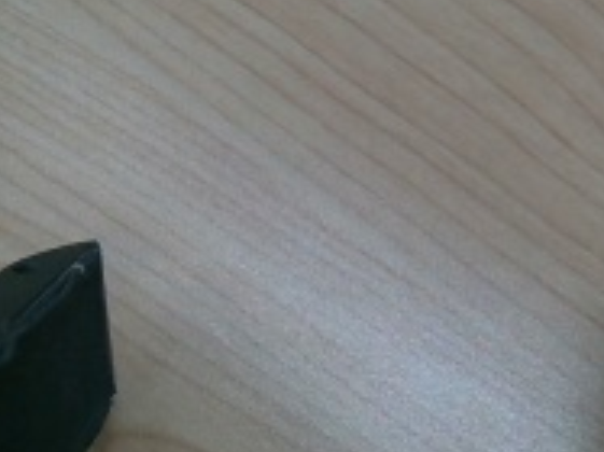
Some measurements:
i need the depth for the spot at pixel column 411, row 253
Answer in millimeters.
About 114 mm.

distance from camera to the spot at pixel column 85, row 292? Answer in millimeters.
About 80 mm.

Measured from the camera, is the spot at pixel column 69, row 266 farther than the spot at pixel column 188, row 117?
No.

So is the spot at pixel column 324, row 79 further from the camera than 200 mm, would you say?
No.

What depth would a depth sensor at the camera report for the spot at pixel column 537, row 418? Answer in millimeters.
About 103 mm.

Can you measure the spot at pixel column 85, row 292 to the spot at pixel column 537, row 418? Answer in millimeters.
About 67 mm.

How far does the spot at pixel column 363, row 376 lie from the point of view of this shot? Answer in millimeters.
About 106 mm.

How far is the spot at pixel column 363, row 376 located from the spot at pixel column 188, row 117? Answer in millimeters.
About 55 mm.

